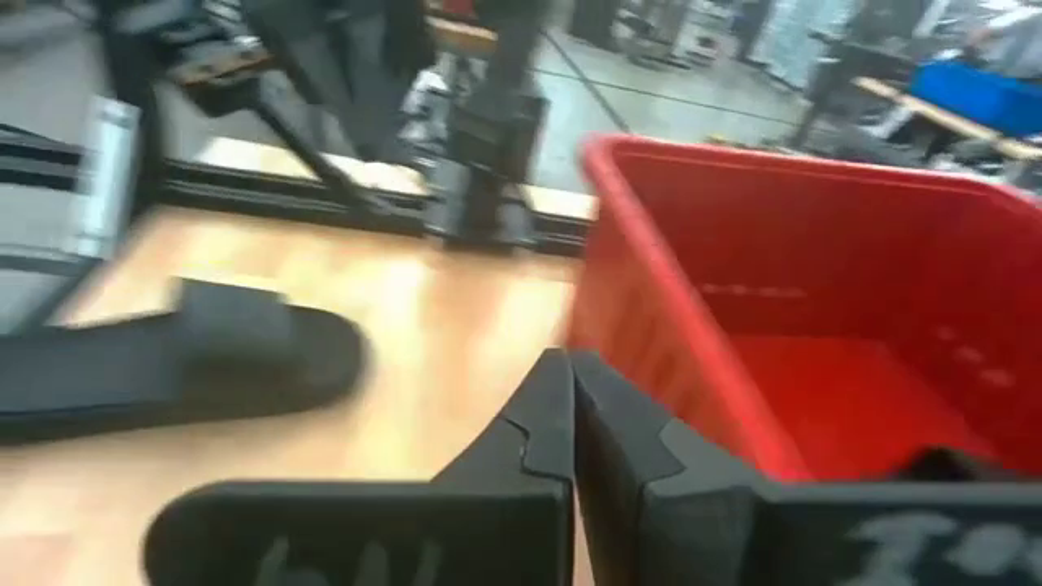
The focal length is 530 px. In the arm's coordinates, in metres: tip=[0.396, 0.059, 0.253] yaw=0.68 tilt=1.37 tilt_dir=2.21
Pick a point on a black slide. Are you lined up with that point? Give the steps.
Black slide: at (240, 357)
Spot straight below the gripper: below the picture
Offset right in the picture ≈ -0.168 m
Offset up in the picture ≈ 0.200 m
Picture right, in the arm's axes = (cos(yaw), sin(yaw)) = (cos(0.68), sin(0.68)) = (0.778, 0.629)
Picture up, in the arm's axes = (-sin(yaw), cos(yaw)) = (-0.629, 0.778)
Move = offset right × picture right + offset up × picture up = -0.168 × (0.778, 0.629) + 0.200 × (-0.629, 0.778) = (-0.257, 0.050) m
Target = tip + move = (0.396, 0.059) + (-0.257, 0.050) = (0.139, 0.109) m
Length of the move = √((-0.257)² + 0.050²) = 0.262 m
Lined up (within 0.02 m)? 0.262 ≥ 0.02, so no
